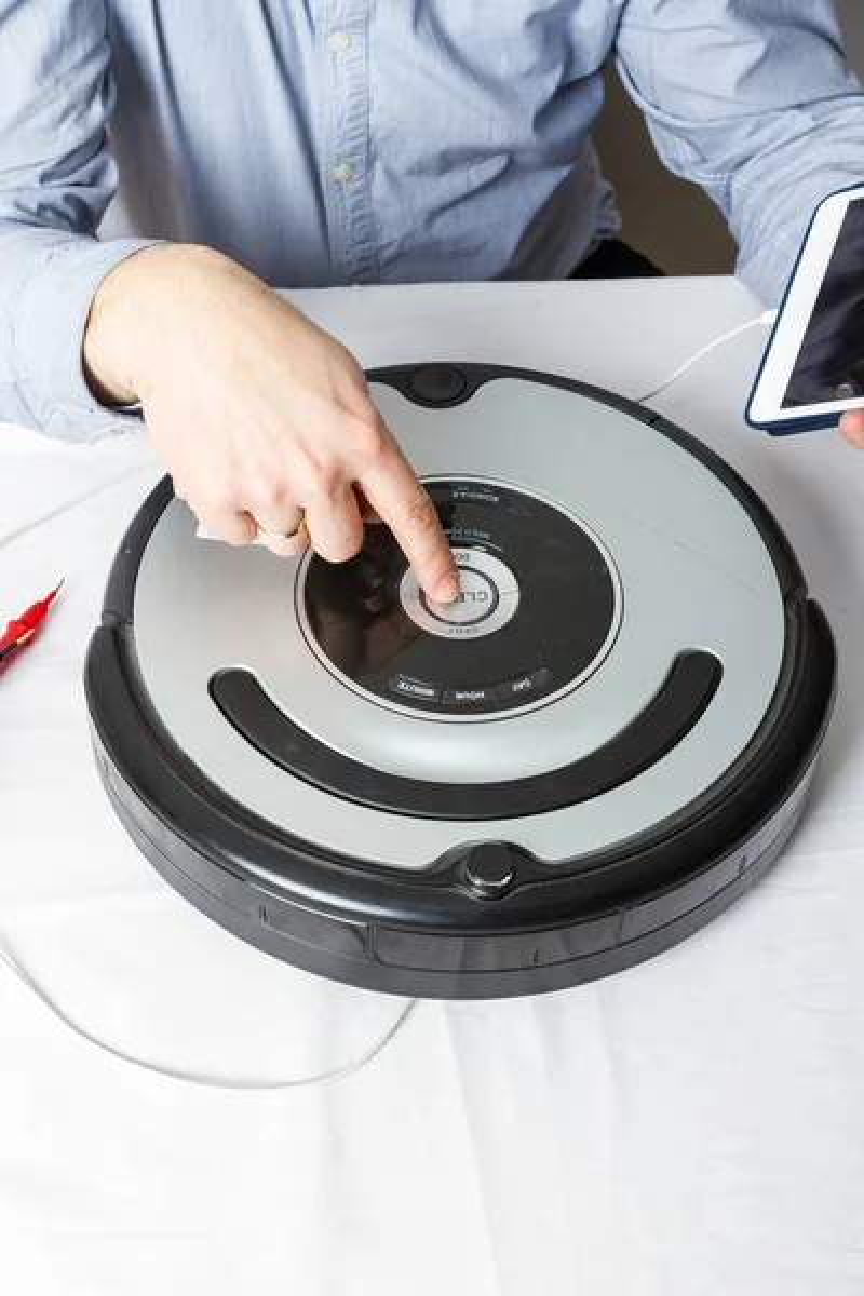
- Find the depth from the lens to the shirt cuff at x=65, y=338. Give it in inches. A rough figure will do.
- Approx. 43 in
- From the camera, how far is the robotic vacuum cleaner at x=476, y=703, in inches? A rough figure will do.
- Approx. 39 in
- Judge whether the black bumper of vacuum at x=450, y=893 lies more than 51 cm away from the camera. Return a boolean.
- True
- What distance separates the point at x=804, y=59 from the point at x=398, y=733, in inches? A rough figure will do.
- Approx. 23 in
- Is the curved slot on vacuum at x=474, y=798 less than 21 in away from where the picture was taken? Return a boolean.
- False
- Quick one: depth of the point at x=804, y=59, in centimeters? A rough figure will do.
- Approx. 132 cm
